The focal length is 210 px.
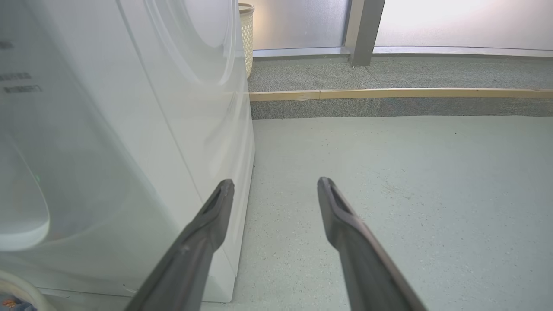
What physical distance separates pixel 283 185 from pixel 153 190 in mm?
481

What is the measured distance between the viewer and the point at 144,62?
14.7cm

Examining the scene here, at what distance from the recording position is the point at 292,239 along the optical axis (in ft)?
1.640

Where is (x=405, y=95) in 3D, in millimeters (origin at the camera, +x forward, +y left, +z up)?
(805, -503, 225)

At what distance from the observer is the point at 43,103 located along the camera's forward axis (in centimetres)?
10.7

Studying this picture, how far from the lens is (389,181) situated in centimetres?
62.5

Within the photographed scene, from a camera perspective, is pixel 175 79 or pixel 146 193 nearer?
pixel 146 193

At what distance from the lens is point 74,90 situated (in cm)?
10.3

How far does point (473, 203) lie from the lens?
554mm

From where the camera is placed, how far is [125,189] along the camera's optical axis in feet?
0.508

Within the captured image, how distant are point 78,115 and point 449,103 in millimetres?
1077

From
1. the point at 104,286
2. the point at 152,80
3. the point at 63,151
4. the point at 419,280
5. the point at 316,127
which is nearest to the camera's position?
the point at 63,151

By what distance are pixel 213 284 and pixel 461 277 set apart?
49.6 cm

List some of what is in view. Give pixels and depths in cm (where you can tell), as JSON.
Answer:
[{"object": "raised grey stone step", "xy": [389, 73], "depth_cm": 89.7}, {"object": "grey metal post", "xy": [364, 30], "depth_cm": 86.4}, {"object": "pale woven hamper", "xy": [246, 30]}, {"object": "wooden strip", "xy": [389, 93], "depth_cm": 80.4}]

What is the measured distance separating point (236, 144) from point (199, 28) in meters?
0.231

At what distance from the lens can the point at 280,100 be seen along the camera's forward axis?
82.7 cm

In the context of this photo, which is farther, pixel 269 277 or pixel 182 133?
pixel 269 277

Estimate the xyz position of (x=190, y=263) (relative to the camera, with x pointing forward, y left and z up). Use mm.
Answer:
(66, 26, -34)
